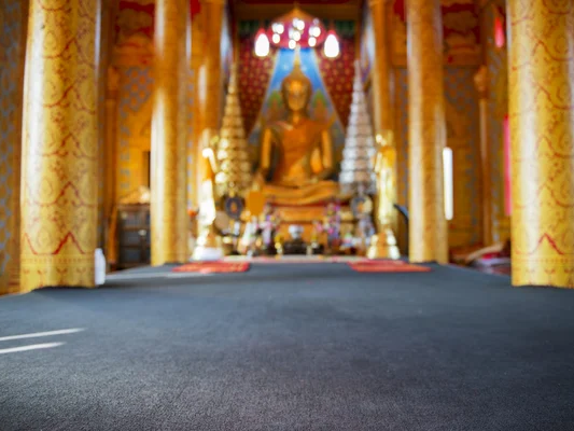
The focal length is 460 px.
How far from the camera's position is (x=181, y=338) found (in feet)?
7.51

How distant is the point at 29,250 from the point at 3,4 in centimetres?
357

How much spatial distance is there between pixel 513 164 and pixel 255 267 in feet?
14.3

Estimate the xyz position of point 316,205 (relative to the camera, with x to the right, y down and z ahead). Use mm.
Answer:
(868, -304, 13593)

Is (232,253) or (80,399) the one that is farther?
(232,253)

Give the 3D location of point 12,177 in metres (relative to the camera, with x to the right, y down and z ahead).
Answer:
(-3.50, -0.49, 5.91)

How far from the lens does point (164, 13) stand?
897 centimetres

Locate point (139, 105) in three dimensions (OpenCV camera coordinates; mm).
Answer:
(-4271, -3199, 13358)

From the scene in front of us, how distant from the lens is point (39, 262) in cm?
426

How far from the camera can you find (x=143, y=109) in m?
13.3

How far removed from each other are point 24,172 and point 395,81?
35.8ft

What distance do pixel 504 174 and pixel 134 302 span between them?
35.5 ft

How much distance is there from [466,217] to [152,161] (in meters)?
8.59

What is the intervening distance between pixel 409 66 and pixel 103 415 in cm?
868

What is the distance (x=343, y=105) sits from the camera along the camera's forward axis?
16427 millimetres

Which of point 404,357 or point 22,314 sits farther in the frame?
point 22,314

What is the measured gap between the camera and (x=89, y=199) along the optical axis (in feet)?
14.8

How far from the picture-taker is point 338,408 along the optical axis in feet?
4.46

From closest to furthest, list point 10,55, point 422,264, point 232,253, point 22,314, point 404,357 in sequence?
point 404,357
point 22,314
point 10,55
point 422,264
point 232,253

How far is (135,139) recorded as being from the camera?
1328 centimetres

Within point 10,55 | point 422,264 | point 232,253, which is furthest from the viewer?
point 232,253

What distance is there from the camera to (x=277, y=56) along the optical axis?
1692cm

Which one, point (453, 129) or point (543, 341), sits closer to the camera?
point (543, 341)
